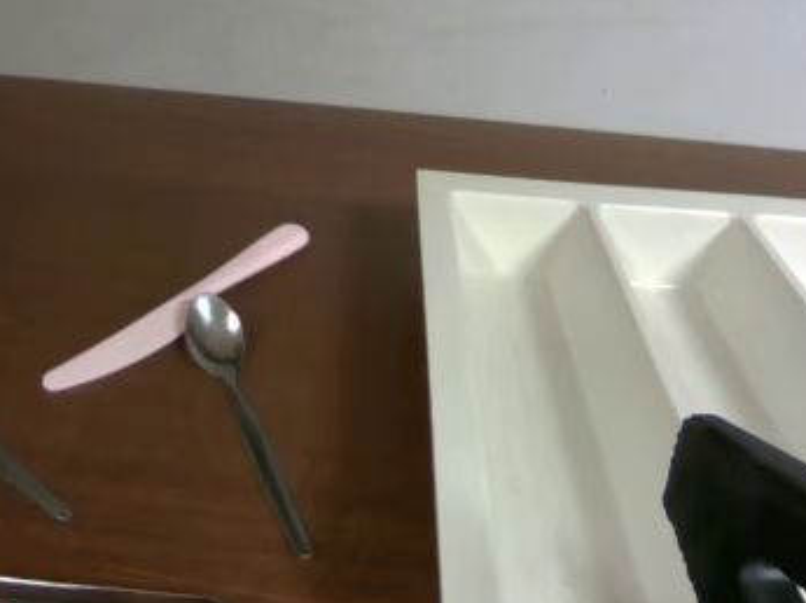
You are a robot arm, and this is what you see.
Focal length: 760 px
> If this photo were rotated 180 degrees, would the pink knife at (146, 335) end up right of centre?
yes
> If the gripper moves left in the camera's view, relative to the pink knife at (146, 335) is it heading away from it or toward it?
toward it
